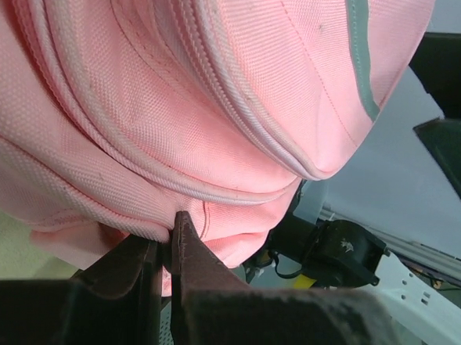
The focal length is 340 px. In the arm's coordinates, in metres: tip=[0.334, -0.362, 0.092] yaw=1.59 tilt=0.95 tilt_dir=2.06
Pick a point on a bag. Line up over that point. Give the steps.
Bag: pixel (128, 96)
Going straight down, the gripper lands at: (170, 214)
Offset right in the image: about -0.028 m
Offset up in the image: about 0.061 m
Image right, in the arm's axes = (cos(yaw), sin(yaw)) = (cos(1.59), sin(1.59)) = (-0.019, 1.000)
Image up, in the arm's axes = (-sin(yaw), cos(yaw)) = (-1.000, -0.019)
Move = offset right * image right + offset up * image up = -0.028 * (-0.019, 1.000) + 0.061 * (-1.000, -0.019) = (-0.060, -0.029) m
Target = tip + move = (0.334, -0.362) + (-0.060, -0.029) = (0.274, -0.391) m
Distance to move = sqrt((-0.060)^2 + (-0.029)^2) = 0.067 m
Lined up to begin with (within 0.02 m)? 0.067 >= 0.02, so no
